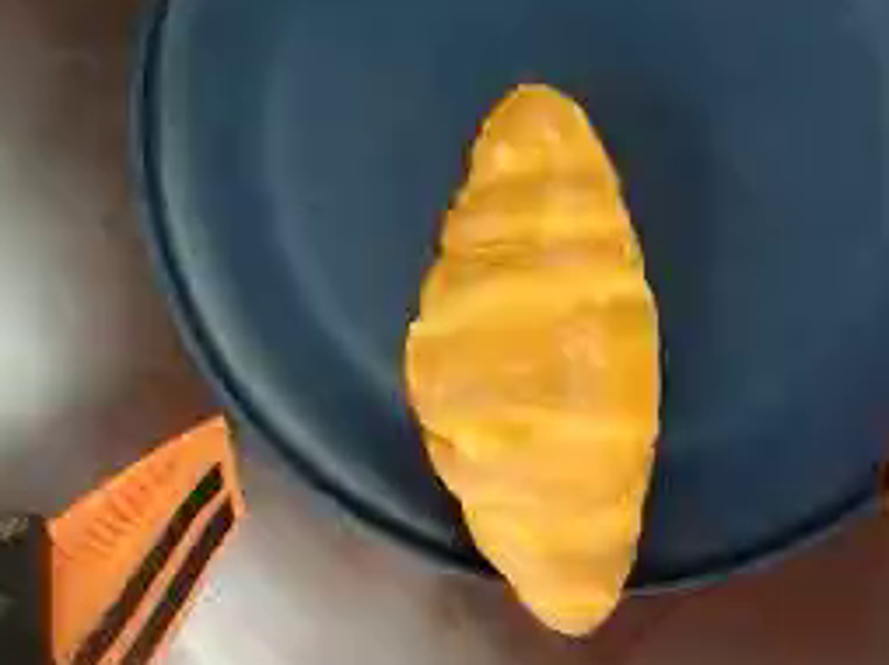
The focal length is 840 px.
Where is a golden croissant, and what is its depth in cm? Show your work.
Pixel: (537, 327)
Edge pixels: (533, 85), (533, 614)
Apparent size = 614 - 85 = 529 px
True size: about 13.7 cm
Distance = focal length * true size / apparent size = 840 * 13.7 / 529 = 21.8 cm
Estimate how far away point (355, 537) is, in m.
0.27
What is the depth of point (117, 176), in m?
0.27
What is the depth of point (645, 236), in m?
0.24
